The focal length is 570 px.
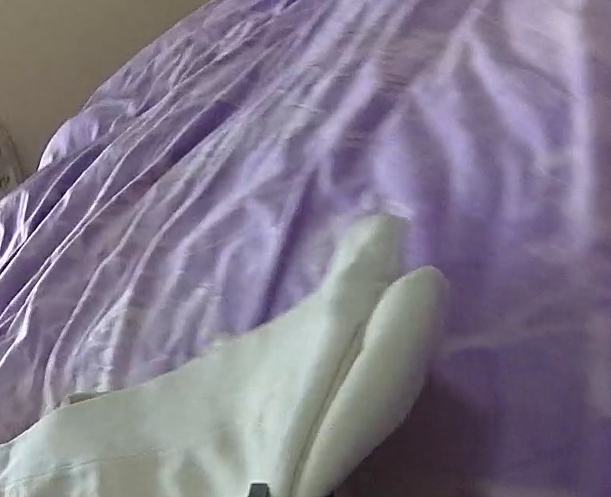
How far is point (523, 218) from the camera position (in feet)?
0.915

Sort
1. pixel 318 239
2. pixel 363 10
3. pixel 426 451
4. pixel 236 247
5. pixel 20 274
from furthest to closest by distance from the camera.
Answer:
pixel 20 274, pixel 363 10, pixel 236 247, pixel 318 239, pixel 426 451

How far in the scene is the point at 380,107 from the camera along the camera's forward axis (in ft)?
1.345

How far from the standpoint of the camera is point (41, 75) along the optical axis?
1.699m

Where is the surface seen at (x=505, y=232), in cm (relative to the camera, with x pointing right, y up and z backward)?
(10.2, 1.1, -28.3)

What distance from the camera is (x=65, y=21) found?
158.9cm

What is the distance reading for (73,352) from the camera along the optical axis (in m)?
0.480

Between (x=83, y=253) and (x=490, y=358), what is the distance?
46.3 cm

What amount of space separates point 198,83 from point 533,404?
0.582 m

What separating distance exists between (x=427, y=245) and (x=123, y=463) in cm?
23.6

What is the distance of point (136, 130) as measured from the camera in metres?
0.680

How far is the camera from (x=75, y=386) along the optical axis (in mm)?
447

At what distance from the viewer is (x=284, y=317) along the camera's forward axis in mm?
336

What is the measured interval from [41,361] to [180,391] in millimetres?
239

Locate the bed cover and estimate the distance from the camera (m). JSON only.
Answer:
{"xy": [604, 229], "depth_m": 0.235}

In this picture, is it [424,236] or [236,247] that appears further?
[236,247]

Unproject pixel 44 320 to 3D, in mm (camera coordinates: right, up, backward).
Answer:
(-267, -66, -543)

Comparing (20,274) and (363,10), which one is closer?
(363,10)
